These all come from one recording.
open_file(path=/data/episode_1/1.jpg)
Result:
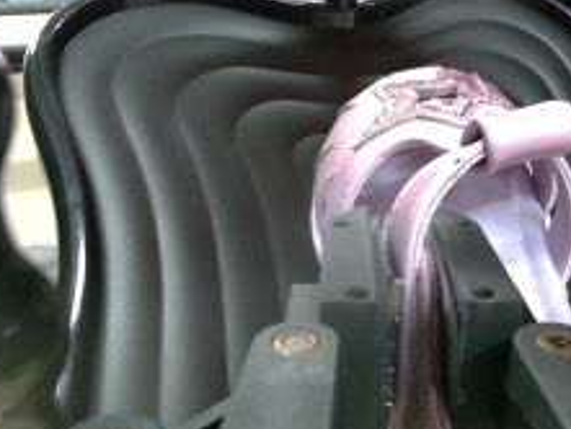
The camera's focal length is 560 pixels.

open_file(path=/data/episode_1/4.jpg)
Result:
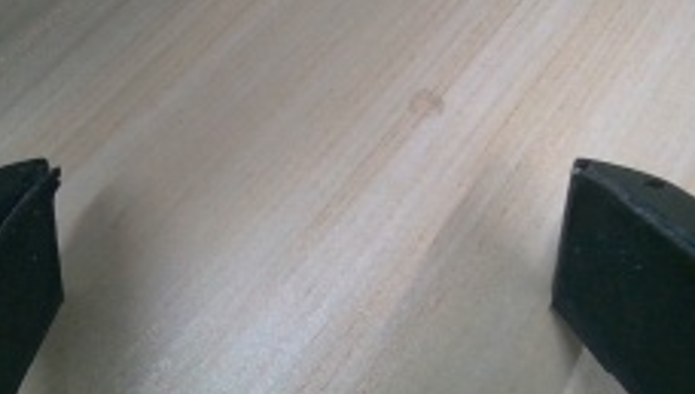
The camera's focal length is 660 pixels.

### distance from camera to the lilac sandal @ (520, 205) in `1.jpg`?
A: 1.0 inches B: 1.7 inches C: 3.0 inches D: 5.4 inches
D

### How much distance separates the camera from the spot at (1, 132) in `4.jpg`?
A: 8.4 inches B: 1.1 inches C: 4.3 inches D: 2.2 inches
C

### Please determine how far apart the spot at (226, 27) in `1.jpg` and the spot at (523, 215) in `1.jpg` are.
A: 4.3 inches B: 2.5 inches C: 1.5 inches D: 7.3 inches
D

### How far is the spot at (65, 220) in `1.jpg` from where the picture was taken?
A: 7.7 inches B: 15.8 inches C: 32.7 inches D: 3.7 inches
A

